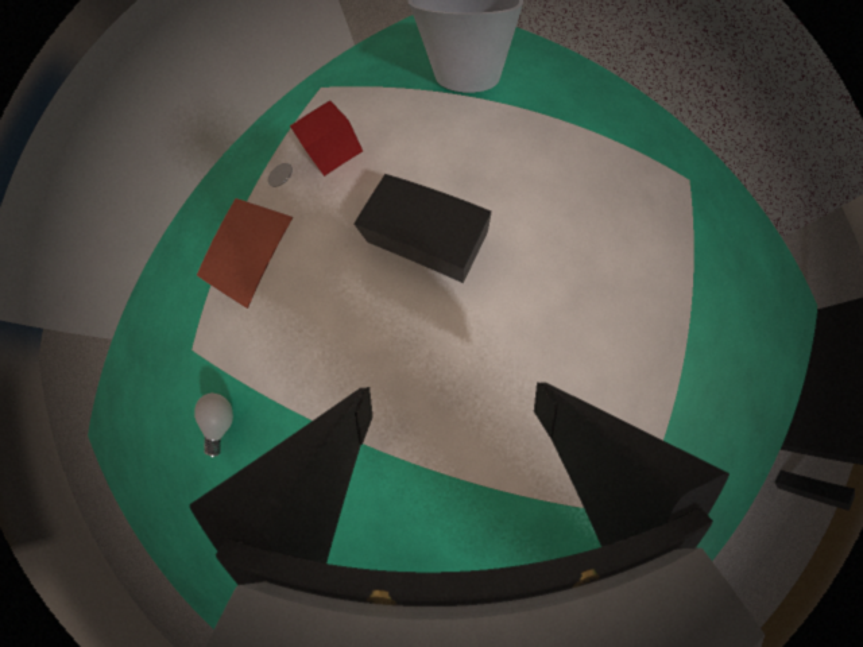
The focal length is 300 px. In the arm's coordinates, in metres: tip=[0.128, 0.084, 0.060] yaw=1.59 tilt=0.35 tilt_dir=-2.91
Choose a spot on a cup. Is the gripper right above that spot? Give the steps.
Cup: pixel (467, 39)
Spot straight below the gripper: (455, 392)
Error right in the image ~ 0.022 m
Error up in the image ~ 0.233 m
Image right, in the arm's axes = (cos(yaw), sin(yaw)) = (cos(1.59), sin(1.59)) = (-0.019, 1.000)
Image up, in the arm's axes = (-sin(yaw), cos(yaw)) = (-1.000, -0.019)
Move = error right * image right + error up * image up = 0.022 * (-0.019, 1.000) + 0.233 * (-1.000, -0.019) = (-0.233, 0.018) m
New position = tip + move = (0.128, 0.084) + (-0.233, 0.018) = (-0.105, 0.102) m
Length of the move = sqrt((-0.233)**2 + 0.018**2) = 0.234 m
Lined up (within 0.02 m)? 0.234 >= 0.02, so no
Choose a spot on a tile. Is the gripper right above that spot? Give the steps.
Tile: pixel (243, 250)
Spot straight below the gripper: (455, 392)
Error right in the image ~ -0.161 m
Error up in the image ~ 0.105 m
Image right, in the arm's axes = (cos(yaw), sin(yaw)) = (cos(1.59), sin(1.59)) = (-0.019, 1.000)
Image up, in the arm's axes = (-sin(yaw), cos(yaw)) = (-1.000, -0.019)
Move = error right * image right + error up * image up = -0.161 * (-0.019, 1.000) + 0.105 * (-1.000, -0.019) = (-0.102, -0.163) m
New position = tip + move = (0.128, 0.084) + (-0.102, -0.163) = (0.026, -0.079) m
Length of the move = sqrt((-0.102)**2 + (-0.163)**2) = 0.192 m
Lined up (within 0.02 m)? 0.192 >= 0.02, so no
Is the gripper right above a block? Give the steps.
Block: pixel (326, 138)
Spot straight below the gripper: (455, 392)
Error right in the image ~ -0.080 m
Error up in the image ~ 0.168 m
Image right, in the arm's axes = (cos(yaw), sin(yaw)) = (cos(1.59), sin(1.59)) = (-0.019, 1.000)
Image up, in the arm's axes = (-sin(yaw), cos(yaw)) = (-1.000, -0.019)
Move = error right * image right + error up * image up = -0.080 * (-0.019, 1.000) + 0.168 * (-1.000, -0.019) = (-0.166, -0.083) m
New position = tip + move = (0.128, 0.084) + (-0.166, -0.083) = (-0.038, 0.001) m
Length of the move = sqrt((-0.166)**2 + (-0.083)**2) = 0.186 m
Lined up (within 0.02 m)? 0.186 >= 0.02, so no
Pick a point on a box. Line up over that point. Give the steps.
Box: pixel (424, 225)
Spot straight below the gripper: (455, 392)
Error right in the image ~ -0.013 m
Error up in the image ~ 0.090 m
Image right, in the arm's axes = (cos(yaw), sin(yaw)) = (cos(1.59), sin(1.59)) = (-0.019, 1.000)
Image up, in the arm's axes = (-sin(yaw), cos(yaw)) = (-1.000, -0.019)
Move = error right * image right + error up * image up = -0.013 * (-0.019, 1.000) + 0.090 * (-1.000, -0.019) = (-0.090, -0.015) m
New position = tip + move = (0.128, 0.084) + (-0.090, -0.015) = (0.038, 0.069) m
Length of the move = sqrt((-0.090)**2 + (-0.015)**2) = 0.091 m
Lined up before the move (within 0.02 m)? 0.091 >= 0.02, so no
